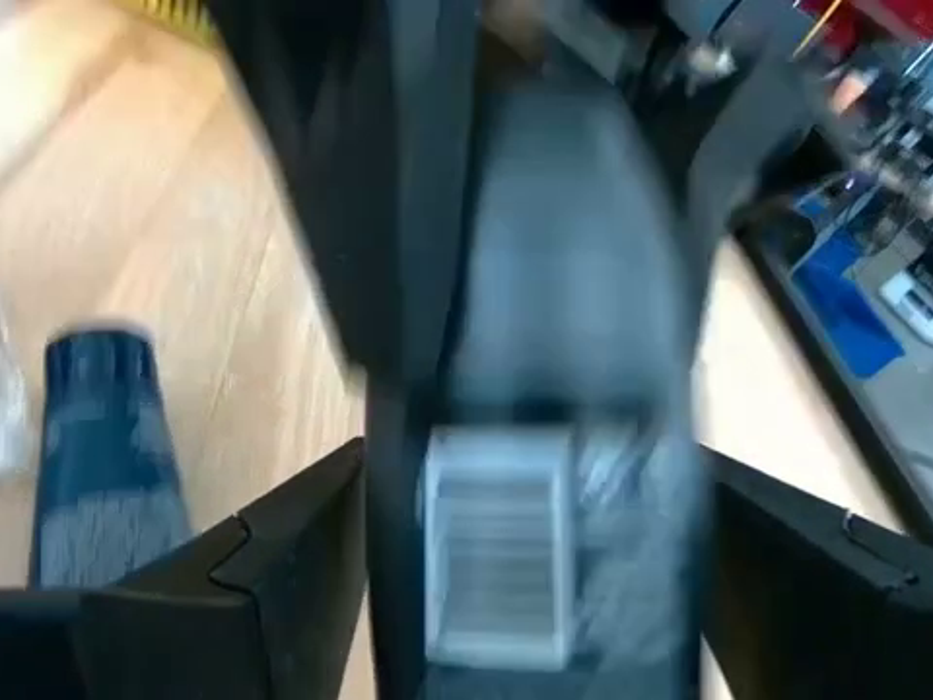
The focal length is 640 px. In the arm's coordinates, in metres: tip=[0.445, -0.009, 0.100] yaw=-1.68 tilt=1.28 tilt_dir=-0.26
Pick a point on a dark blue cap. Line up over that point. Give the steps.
Dark blue cap: pixel (102, 380)
Where the gripper would land: (320, 698)
Offset right in the picture ~ -0.080 m
Offset up in the picture ~ 0.054 m
Picture right, in the arm's axes = (cos(yaw), sin(yaw)) = (cos(-1.68), sin(-1.68)) = (-0.109, -0.994)
Picture up, in the arm's axes = (-sin(yaw), cos(yaw)) = (0.994, -0.109)
Move = offset right * picture right + offset up * picture up = -0.080 * (-0.109, -0.994) + 0.054 * (0.994, -0.109) = (0.062, 0.074) m
Target = tip + move = (0.445, -0.009) + (0.062, 0.074) = (0.507, 0.065) m
Length of the move = sqrt(0.062**2 + 0.074**2) = 0.097 m
Lined up before the move (within 0.02 m)? 0.097 >= 0.02, so no
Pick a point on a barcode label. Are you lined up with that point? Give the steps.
Barcode label: pixel (500, 535)
Where the gripper would land: (320, 698)
Offset right in the picture ~ -0.012 m, after correcting for the viewing angle (in raw pixels, the point is right of the landing spot)
Offset up in the picture ~ -0.026 m, after correcting for the viewing angle (in raw pixels, the point is above the landing spot)
Picture right, in the arm's axes = (cos(yaw), sin(yaw)) = (cos(-1.68), sin(-1.68)) = (-0.109, -0.994)
Picture up, in the arm's axes = (-sin(yaw), cos(yaw)) = (0.994, -0.109)
Move = offset right * picture right + offset up * picture up = -0.012 * (-0.109, -0.994) + (-0.026) * (0.994, -0.109) = (-0.025, 0.015) m
Target = tip + move = (0.445, -0.009) + (-0.025, 0.015) = (0.420, 0.006) m
Length of the move = sqrt((-0.025)**2 + 0.015**2) = 0.029 m
Lined up (within 0.02 m)? 0.029 >= 0.02, so no
